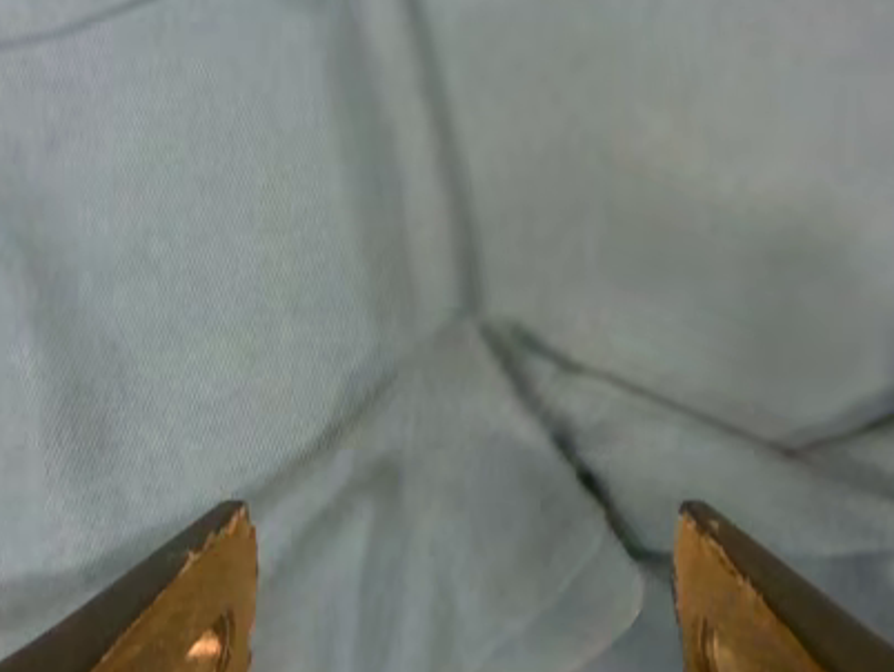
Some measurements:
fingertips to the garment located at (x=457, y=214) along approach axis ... 13 cm.
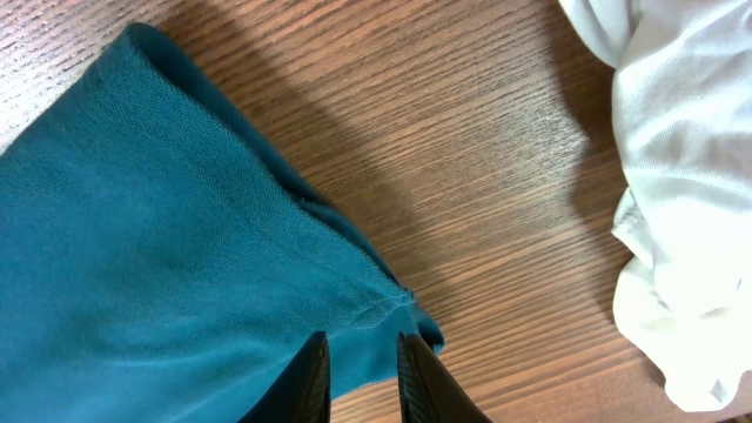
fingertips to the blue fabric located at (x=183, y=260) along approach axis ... 6 cm.
